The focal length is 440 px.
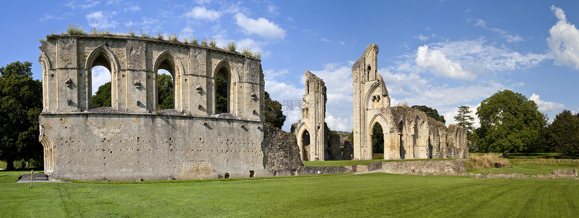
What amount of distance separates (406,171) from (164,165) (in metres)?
17.0

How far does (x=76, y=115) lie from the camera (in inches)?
863

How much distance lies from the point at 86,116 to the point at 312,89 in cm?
2769

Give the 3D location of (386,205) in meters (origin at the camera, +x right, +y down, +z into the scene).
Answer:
(2.57, 2.54, 11.67)

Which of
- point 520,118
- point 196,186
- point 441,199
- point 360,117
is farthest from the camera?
point 520,118

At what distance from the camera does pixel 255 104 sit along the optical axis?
89.1 ft

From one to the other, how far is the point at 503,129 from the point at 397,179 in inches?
1512

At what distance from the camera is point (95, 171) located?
72.0 ft

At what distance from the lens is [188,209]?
36.0ft

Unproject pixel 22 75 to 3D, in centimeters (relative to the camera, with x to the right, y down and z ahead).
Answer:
(-1859, -234, 3077)

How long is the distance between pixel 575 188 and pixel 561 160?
3045cm

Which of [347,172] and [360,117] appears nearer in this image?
[347,172]

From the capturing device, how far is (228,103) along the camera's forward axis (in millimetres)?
26953

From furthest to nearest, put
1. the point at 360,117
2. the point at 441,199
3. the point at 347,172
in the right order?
the point at 360,117, the point at 347,172, the point at 441,199

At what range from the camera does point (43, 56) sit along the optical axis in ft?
72.2

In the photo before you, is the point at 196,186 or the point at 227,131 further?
the point at 227,131

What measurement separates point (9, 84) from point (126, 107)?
493 inches

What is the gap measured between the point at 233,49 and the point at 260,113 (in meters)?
4.26

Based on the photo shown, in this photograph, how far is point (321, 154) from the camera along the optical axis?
45.2m

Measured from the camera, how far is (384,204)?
1191 cm

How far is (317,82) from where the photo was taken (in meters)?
46.5

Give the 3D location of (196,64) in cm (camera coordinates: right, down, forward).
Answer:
(-523, -251, 2497)

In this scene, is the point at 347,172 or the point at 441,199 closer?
the point at 441,199
